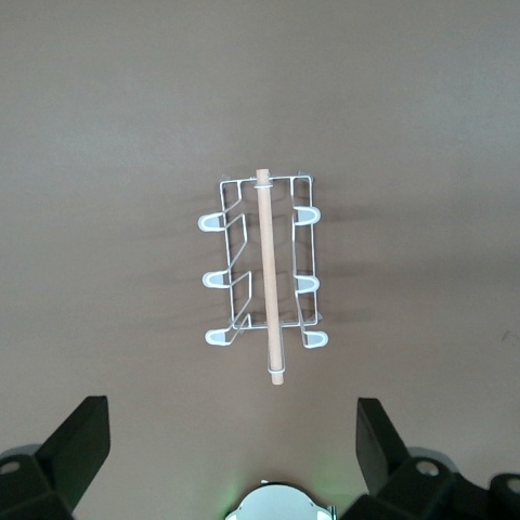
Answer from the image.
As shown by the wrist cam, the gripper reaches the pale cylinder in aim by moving up.
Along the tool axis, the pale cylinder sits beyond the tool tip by 29.4 centimetres.
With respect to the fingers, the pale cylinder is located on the right.
